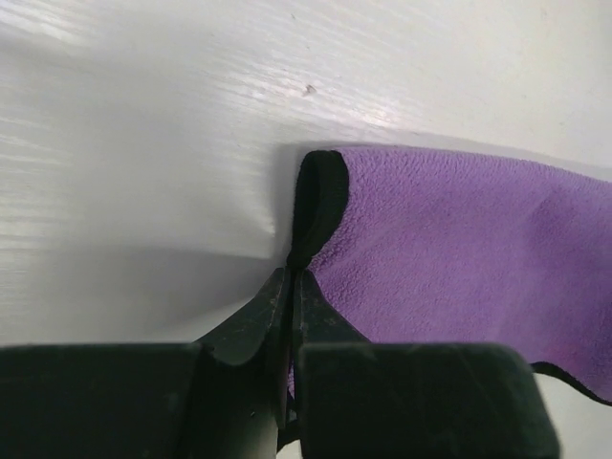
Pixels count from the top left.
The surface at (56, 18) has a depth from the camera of 93 millimeters.
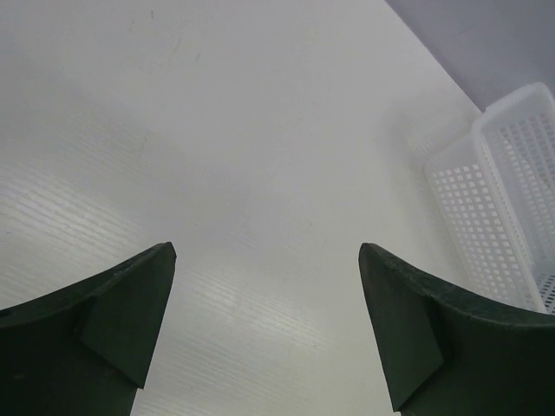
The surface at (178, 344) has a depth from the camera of 287 millimeters.
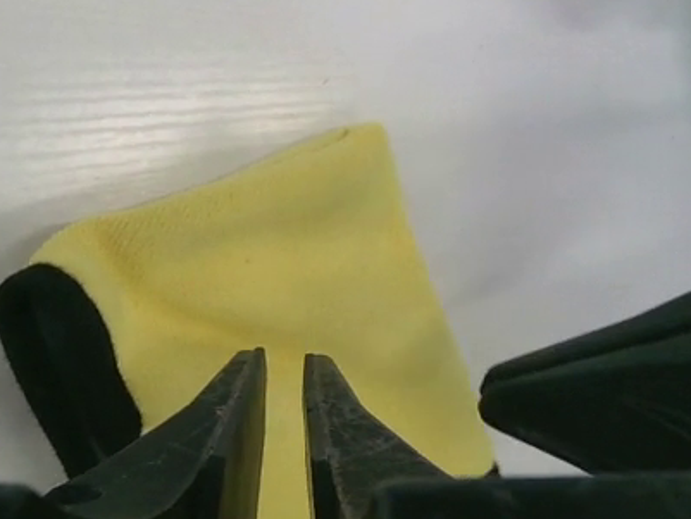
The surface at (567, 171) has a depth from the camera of 347 millimeters.
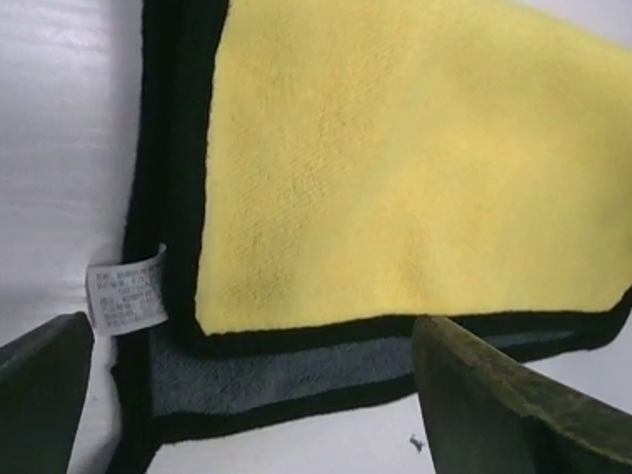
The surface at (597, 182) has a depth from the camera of 305 millimeters.
